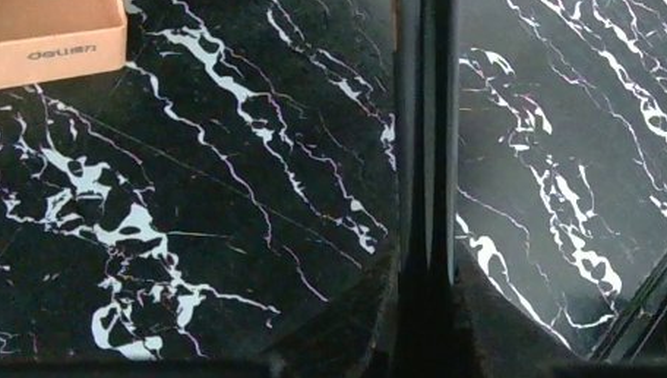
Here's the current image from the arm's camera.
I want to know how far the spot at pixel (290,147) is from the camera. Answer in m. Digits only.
0.392
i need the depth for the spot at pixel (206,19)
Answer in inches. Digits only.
16.0
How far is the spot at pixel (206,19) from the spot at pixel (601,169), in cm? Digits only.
30.1
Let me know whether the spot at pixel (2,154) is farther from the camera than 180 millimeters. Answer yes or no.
Yes.
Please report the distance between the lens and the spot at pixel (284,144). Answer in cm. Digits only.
39.2
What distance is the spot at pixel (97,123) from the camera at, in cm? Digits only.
36.5
